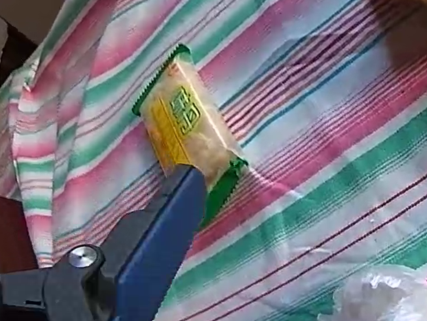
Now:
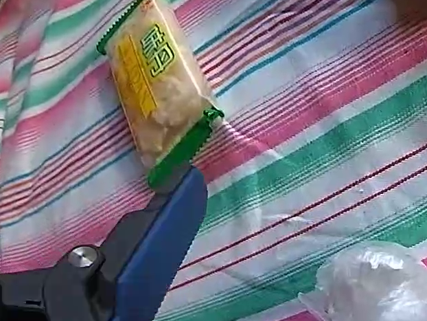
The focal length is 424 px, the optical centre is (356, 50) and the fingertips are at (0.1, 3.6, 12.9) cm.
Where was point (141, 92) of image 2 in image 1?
[175, 149]
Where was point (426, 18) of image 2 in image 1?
[418, 58]
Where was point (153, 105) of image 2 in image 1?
[186, 159]
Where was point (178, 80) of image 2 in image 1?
[206, 136]
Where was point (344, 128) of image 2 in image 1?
[354, 165]
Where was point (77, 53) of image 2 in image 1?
[114, 115]
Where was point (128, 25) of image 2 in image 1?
[158, 89]
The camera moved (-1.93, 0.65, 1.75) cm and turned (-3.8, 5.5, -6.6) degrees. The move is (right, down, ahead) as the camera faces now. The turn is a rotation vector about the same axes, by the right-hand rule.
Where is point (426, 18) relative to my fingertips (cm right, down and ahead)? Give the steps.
Match in image 1: (418, 58)
Lens distortion: small
With the camera's turn undone = (418, 58) rotated by (3.8, -5.5, 6.6) degrees = (377, 35)
Disparity in x = 377 − 426 = -49 px
Pixels from centre = 377 − 356 = 21 px
Depth = (focal length × move right − pixels from centre × move ahead) ÷ disparity = (424 × (-1.93) − 21 × 1.75) ÷ (-49) = (-818.32 − 36.75) ÷ (-49) = -855.07 ÷ (-49) = 17.5 cm
Right of the camera = (x − centre x) × depth ÷ focal length = (426 − 356) × 17.5 ÷ 424 = 2.9 cm
Down from the camera = (y − centre y) × depth ÷ focal length = (18 − 50) × 17.5 ÷ 424 = -1.3 cm
From the fingertips = (right, down, depth) − fingertips = (2.9, -1.3, 17.5) − (0.1, 3.6, 12.9) = (2.8, -4.9, 4.6) cm
Between the fingers? no
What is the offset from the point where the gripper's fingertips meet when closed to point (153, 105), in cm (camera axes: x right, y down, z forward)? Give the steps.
Match in image 1: (186, 159)
Lens distortion: noticeable, but triangulation still works here
With the camera's turn undone = (186, 159) rotated by (3.8, -5.5, 6.6) degrees = (129, 111)
Disparity in x = 129 − 153 = -24 px
Pixels from centre = 129 − 356 = -227 px
Depth = (focal length × move right − pixels from centre × move ahead) ÷ disparity = (424 × (-1.93) − (-227) × 1.75) ÷ (-24) = (-818.32 − (-397.25)) ÷ (-24) = -421.07 ÷ (-24) = 17.5 cm
Right of the camera ≈ -9.2 cm
Down from the camera ≈ 2.5 cm
From the fingertips = (right, down, depth) − fingertips = (-9.2, 2.5, 17.5) − (0.1, 3.6, 12.9) = (-9.3, -1.1, 4.6) cm
Between the fingers? no
